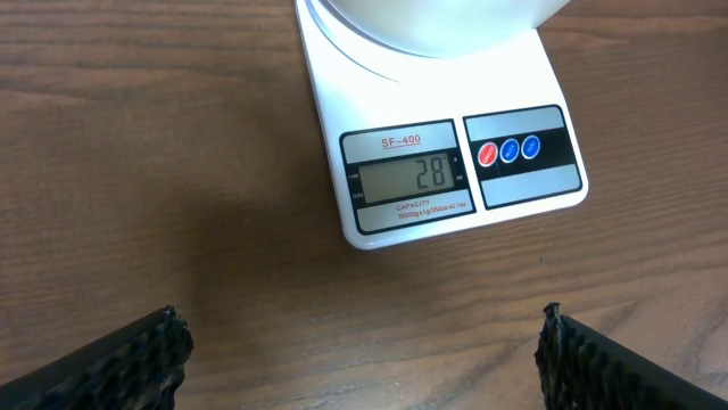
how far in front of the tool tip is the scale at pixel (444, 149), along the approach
Approximately 13.0 centimetres
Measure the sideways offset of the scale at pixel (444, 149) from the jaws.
Right 4.4 centimetres
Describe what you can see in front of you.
A white digital kitchen scale sits on a brown wooden surface, with a pale container resting on top of it and partly out of view. The scale has a small display, one red button and two blue buttons. My two black gripper fingers show at the bottom corners of the view.
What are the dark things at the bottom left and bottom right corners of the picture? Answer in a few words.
Your gripper's fingers
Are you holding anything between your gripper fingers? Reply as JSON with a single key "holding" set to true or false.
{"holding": false}
